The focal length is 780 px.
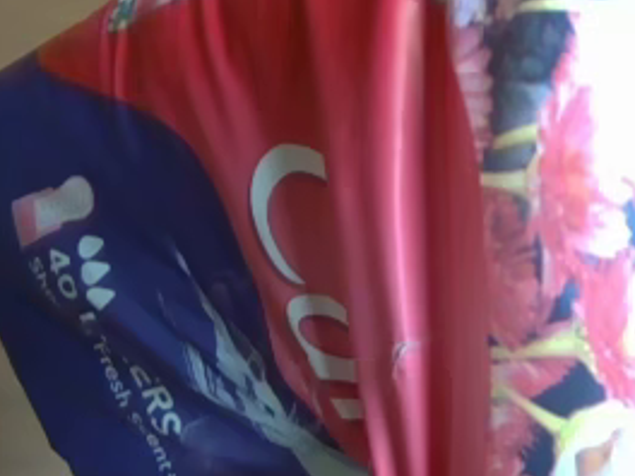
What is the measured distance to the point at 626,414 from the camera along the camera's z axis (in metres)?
0.070

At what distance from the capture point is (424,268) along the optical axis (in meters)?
0.081

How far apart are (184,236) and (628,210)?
0.058 meters

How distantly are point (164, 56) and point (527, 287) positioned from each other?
0.057 m

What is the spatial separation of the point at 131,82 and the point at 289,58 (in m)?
0.026

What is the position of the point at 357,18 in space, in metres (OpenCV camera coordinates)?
(0.005, -0.024, 0.086)

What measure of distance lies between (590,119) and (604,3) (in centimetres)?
1.3

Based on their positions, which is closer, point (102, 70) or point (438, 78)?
point (438, 78)

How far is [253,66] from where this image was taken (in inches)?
3.77

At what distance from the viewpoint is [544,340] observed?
72mm

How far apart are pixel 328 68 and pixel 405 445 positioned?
1.62 inches

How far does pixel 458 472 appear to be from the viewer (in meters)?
0.075

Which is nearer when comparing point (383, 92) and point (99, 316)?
point (383, 92)

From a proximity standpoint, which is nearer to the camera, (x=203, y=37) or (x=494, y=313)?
(x=494, y=313)

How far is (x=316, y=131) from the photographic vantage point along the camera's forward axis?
89 millimetres

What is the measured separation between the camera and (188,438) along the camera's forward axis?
0.380ft

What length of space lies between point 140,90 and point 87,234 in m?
0.021

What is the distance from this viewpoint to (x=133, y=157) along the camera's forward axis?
0.109m

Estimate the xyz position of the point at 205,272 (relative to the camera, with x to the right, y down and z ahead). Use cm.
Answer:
(-1.4, 0.4, 10.6)

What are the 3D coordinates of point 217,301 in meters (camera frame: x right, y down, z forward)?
(-0.012, 0.008, 0.106)

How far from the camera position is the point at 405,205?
81 mm
